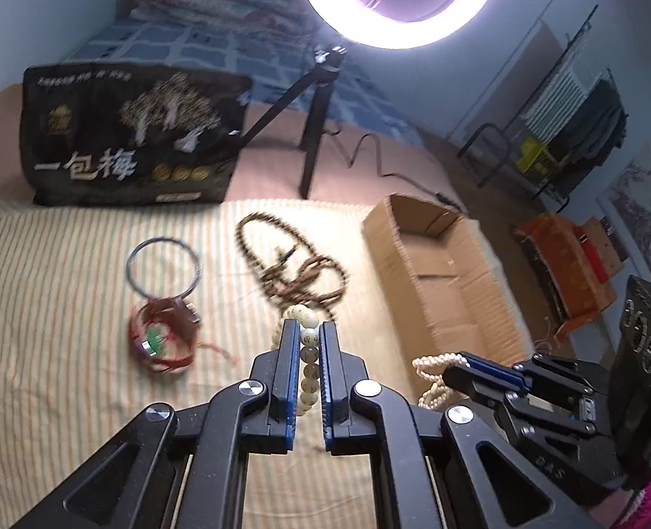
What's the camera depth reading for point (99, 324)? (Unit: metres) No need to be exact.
0.19
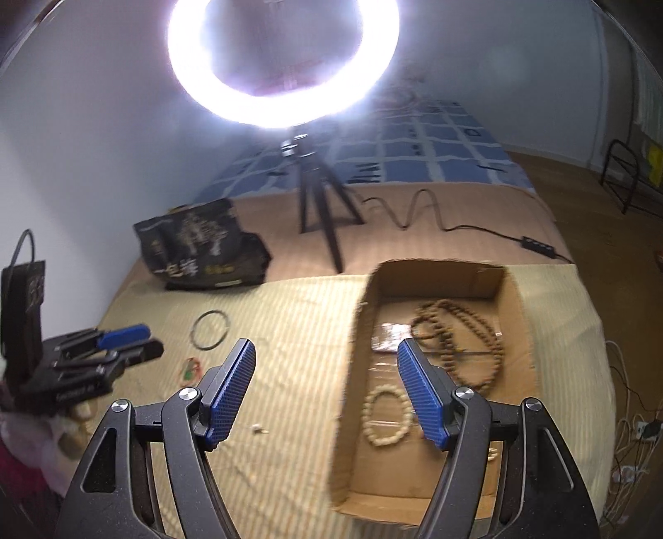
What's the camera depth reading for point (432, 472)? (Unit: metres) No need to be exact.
0.18
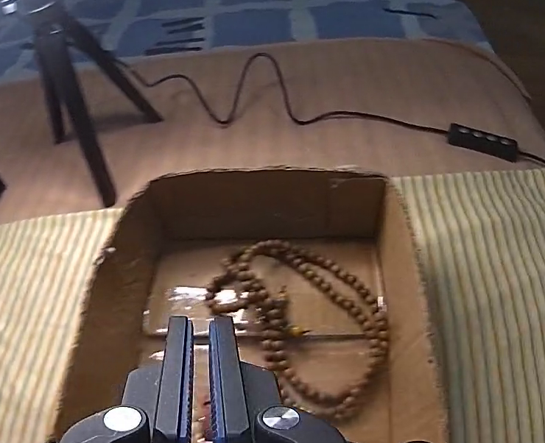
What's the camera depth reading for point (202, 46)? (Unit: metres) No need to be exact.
0.57
